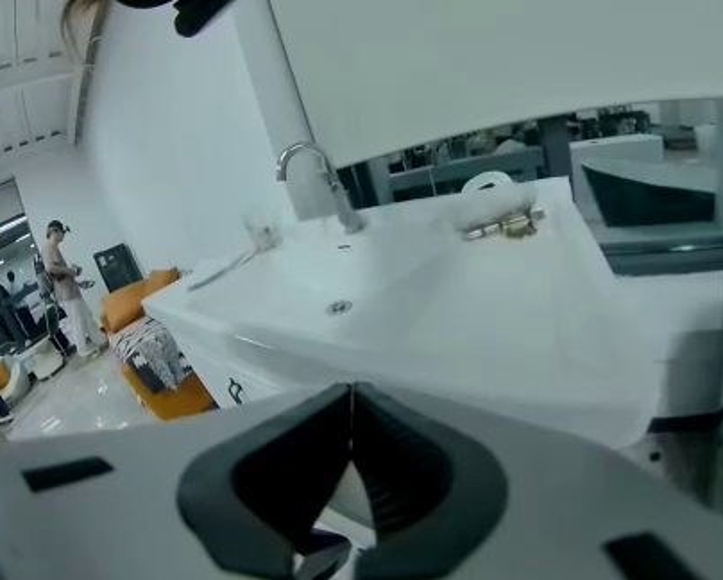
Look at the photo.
point (x=543, y=278) depth (from camera)	285 millimeters.
more distant: point (x=419, y=405) or point (x=510, y=298)	Point (x=510, y=298).
depth of point (x=387, y=260)	534 millimeters.
